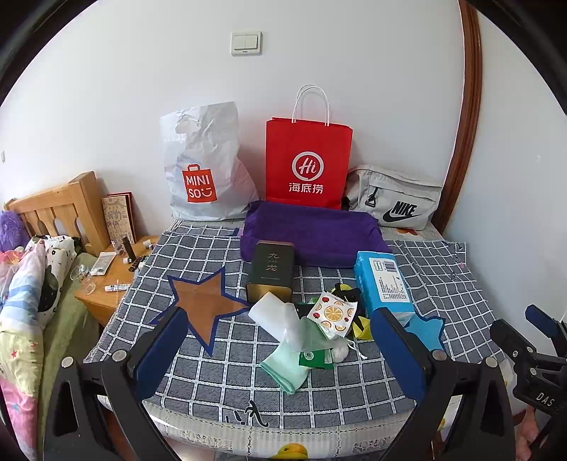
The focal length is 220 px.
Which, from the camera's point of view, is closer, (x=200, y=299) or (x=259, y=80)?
(x=200, y=299)

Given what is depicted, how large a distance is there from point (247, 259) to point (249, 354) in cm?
21.6

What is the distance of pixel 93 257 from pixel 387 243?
1.157 metres

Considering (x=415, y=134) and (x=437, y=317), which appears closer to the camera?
(x=437, y=317)

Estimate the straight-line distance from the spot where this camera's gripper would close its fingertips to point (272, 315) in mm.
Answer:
219

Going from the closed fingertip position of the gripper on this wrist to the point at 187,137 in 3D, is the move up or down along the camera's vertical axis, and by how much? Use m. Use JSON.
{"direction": "up", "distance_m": 0.283}

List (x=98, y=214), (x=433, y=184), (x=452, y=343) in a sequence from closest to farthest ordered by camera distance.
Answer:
(x=452, y=343)
(x=433, y=184)
(x=98, y=214)

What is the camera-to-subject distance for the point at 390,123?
1.866ft

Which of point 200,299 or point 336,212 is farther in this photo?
point 336,212

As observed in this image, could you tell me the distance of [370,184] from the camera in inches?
23.28

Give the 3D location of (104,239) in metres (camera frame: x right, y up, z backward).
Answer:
(-0.761, 0.032, -0.721)

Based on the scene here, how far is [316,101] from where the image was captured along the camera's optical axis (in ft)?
1.778

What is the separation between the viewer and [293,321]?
0.997 ft

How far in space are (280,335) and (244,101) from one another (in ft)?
2.034

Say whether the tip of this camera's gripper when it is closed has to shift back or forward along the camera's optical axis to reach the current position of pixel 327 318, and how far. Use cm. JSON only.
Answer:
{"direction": "forward", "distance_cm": 17.6}

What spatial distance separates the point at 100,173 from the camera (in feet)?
2.106

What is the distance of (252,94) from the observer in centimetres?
52.7

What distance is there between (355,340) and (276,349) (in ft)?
0.462

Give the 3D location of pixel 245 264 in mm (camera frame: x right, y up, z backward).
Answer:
(-76, -38, -472)

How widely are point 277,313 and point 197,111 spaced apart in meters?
0.436

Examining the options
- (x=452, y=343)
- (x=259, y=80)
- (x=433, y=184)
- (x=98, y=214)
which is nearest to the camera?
(x=452, y=343)

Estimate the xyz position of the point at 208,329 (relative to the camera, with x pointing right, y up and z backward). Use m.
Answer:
(-0.123, -0.142, -0.341)

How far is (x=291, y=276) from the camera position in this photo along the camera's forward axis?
0.373 meters

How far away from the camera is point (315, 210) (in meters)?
0.620

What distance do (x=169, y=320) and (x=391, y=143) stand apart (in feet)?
2.555

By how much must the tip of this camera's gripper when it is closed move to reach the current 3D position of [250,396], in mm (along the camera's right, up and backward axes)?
(-43, -181, -128)

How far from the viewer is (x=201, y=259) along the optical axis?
0.478 m
